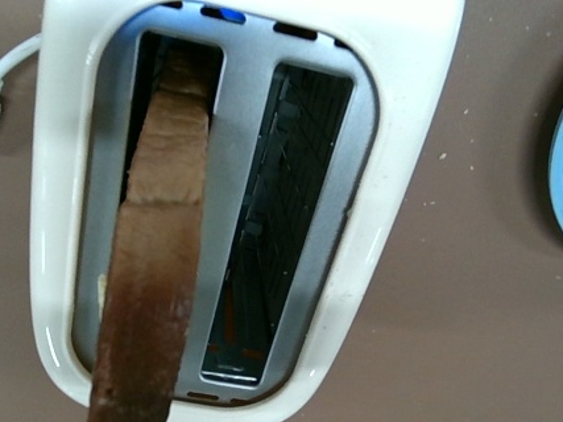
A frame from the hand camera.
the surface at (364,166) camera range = 6.9 inches
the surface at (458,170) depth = 14.0 inches
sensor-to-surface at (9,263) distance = 13.6 inches
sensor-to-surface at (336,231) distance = 7.2 inches
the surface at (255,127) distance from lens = 6.6 inches
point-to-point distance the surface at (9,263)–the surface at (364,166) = 11.2 inches
